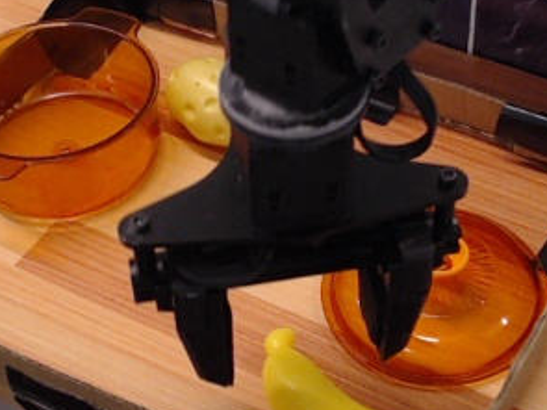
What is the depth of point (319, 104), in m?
0.28
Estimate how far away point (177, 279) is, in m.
0.33
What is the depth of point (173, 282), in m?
0.33
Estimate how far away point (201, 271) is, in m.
0.33
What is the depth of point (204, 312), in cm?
33.2
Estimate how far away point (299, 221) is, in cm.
31.9
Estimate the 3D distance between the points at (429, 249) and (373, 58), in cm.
8.1
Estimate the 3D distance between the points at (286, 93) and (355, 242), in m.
0.07
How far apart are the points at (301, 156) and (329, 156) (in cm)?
0.8
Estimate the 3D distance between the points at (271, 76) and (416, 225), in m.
0.08
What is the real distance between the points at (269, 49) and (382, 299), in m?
0.11
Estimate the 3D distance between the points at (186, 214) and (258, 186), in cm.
3.0
